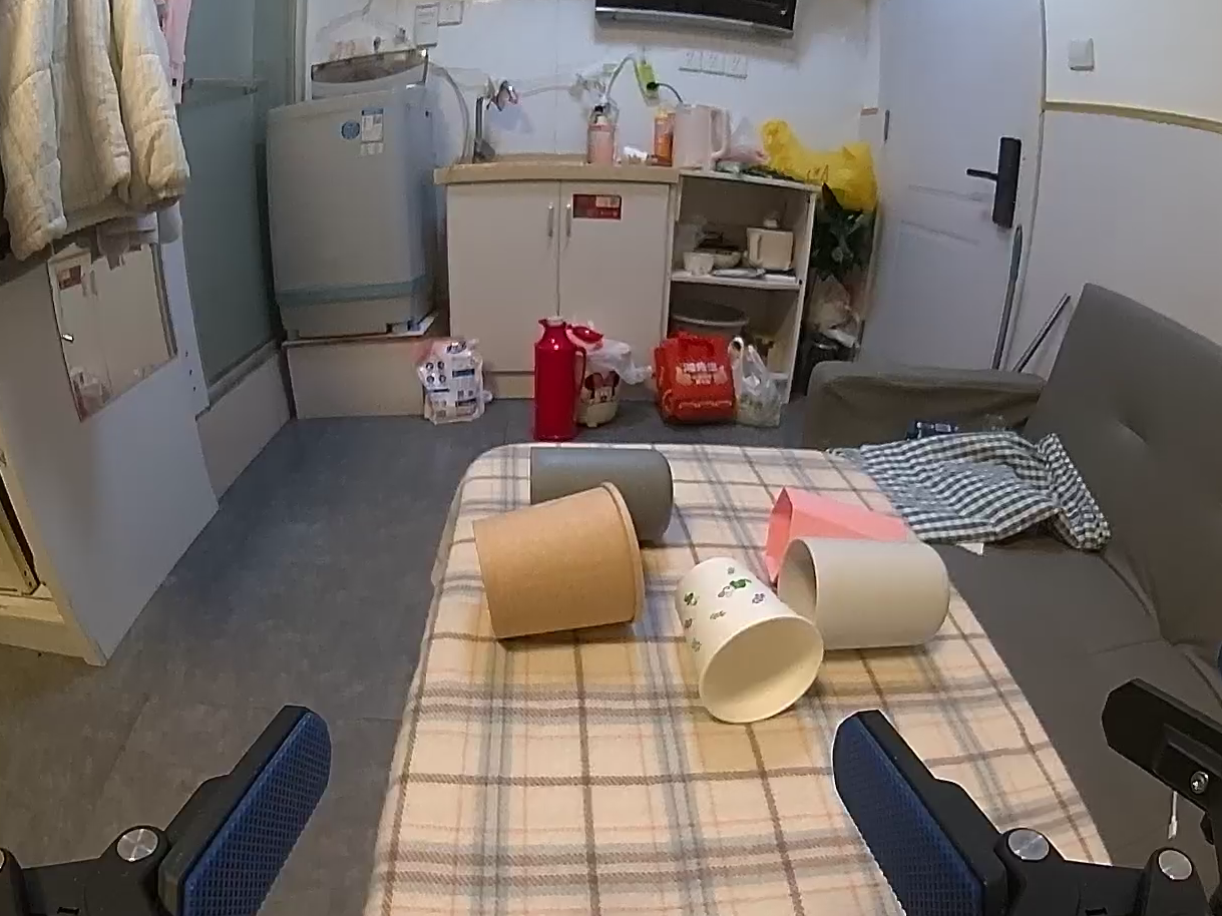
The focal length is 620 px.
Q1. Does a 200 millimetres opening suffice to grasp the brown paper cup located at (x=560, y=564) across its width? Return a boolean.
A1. true

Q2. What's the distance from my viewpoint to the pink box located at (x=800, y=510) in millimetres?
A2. 399 millimetres

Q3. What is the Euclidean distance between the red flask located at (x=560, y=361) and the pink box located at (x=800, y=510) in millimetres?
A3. 1358 millimetres

